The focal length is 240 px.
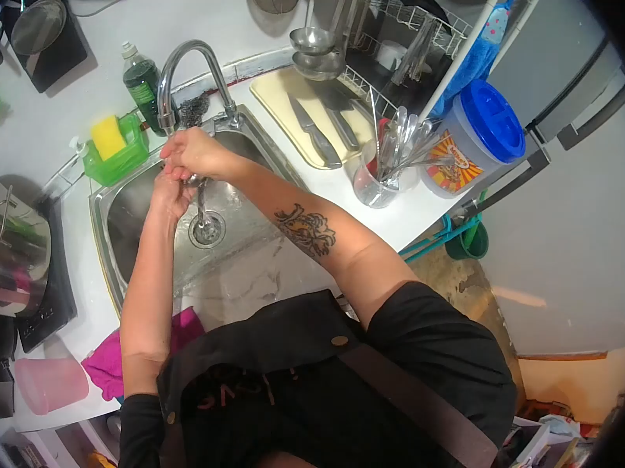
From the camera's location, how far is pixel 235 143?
1.626ft

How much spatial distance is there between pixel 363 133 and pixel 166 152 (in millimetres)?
415

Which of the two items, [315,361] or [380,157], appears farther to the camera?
[380,157]

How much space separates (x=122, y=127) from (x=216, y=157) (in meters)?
0.41

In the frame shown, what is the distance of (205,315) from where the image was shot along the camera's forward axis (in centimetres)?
37.7

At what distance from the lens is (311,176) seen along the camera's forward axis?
0.48 meters

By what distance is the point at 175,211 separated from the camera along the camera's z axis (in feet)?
1.05

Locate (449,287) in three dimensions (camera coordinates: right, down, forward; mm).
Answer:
(921, 352, 1404)

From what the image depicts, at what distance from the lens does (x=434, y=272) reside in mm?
1438

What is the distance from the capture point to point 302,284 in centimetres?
41.2

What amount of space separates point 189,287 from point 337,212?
0.963 feet

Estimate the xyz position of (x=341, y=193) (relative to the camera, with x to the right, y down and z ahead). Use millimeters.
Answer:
(57, -78, 469)

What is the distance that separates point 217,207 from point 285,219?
42.0 cm

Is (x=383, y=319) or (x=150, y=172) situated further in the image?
(x=150, y=172)

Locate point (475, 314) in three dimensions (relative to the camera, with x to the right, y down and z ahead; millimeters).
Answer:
(1126, 544, 1306)

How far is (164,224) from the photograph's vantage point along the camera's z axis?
0.984 ft

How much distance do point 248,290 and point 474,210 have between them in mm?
765

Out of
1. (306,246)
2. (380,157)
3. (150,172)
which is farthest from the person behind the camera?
(150,172)

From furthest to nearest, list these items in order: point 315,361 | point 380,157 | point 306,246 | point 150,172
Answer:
point 150,172 > point 380,157 > point 306,246 > point 315,361

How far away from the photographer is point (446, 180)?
1.472 ft

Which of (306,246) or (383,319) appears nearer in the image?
(383,319)

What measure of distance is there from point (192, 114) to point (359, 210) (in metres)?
0.43

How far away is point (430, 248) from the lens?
29.48 inches
